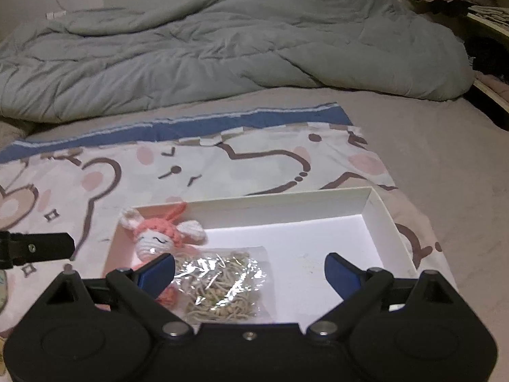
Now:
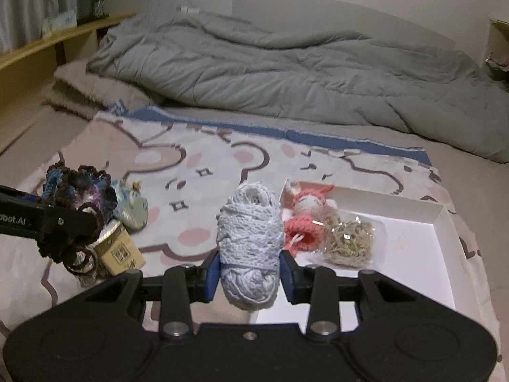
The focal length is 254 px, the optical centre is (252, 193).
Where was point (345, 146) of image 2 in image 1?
[225, 127]
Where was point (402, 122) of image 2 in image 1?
[306, 76]
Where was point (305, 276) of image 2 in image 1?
on the gripper
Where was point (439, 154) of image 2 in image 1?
[361, 105]
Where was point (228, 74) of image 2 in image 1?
[87, 75]
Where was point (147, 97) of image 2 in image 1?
[17, 129]
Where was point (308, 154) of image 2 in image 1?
[171, 153]
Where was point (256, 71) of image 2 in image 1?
[118, 62]
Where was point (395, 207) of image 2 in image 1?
[296, 207]
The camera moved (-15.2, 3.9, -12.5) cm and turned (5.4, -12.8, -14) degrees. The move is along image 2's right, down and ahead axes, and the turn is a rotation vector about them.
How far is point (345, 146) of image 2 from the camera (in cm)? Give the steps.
Match in image 1: (225, 127)
Lens distortion: too large to triangulate
Depth ≈ 59.7 cm
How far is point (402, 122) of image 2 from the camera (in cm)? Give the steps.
Match in image 1: (306, 76)
Lens distortion: too large to triangulate
Depth ≈ 69.2 cm
